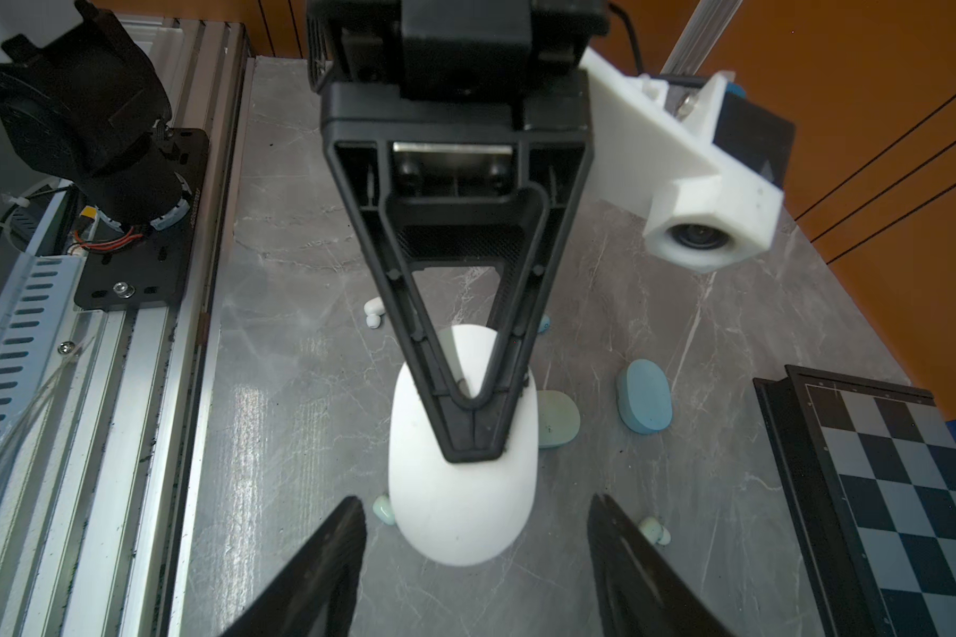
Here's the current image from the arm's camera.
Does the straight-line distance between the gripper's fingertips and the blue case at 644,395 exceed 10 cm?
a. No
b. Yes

b

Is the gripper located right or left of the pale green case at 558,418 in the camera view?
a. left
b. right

a

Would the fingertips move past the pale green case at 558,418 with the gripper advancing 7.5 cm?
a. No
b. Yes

a

